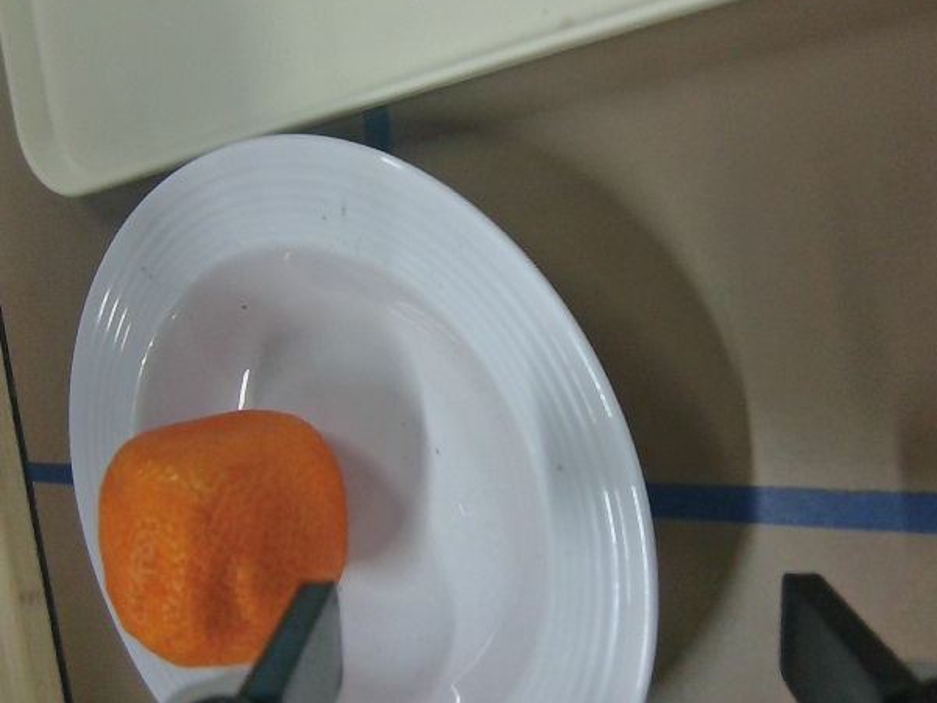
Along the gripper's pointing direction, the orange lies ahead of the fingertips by 0.029m.
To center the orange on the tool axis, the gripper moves 0.084m left and 0.009m up.
